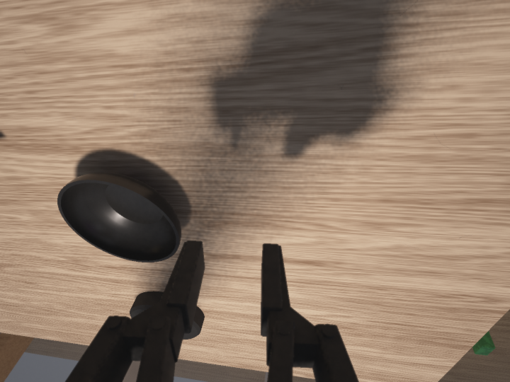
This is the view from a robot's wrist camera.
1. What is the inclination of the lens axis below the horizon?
About 46 deg
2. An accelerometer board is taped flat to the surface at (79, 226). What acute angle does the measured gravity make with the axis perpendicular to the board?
About 81 deg
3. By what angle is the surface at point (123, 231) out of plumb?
About 52 deg
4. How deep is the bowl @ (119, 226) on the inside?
About 2.4 centimeters
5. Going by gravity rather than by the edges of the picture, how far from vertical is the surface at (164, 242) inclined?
About 39 deg
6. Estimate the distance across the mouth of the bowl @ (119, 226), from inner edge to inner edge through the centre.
About 8.7 centimeters
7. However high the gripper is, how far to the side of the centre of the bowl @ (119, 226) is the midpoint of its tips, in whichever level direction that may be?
About 11.2 centimeters
